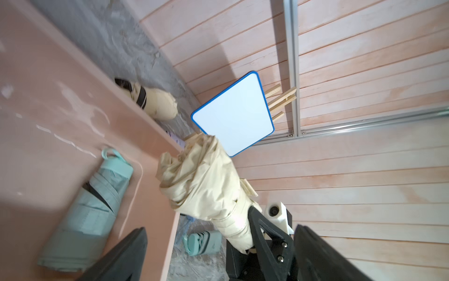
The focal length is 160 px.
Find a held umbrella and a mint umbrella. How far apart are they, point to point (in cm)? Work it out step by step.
Held umbrella: at (206, 184), depth ≈ 15.6 cm
Mint umbrella: at (97, 201), depth ≈ 23.8 cm
Gap across the image ≈ 17.8 cm
Depth gap = 23.8 − 15.6 = 8.2 cm
Distance = √(gap across the image² + depth gap²) = √(17.8² + 8.2²) = 19.6 cm
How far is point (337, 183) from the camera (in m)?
0.677
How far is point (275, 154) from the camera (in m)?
0.838
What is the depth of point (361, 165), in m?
0.670
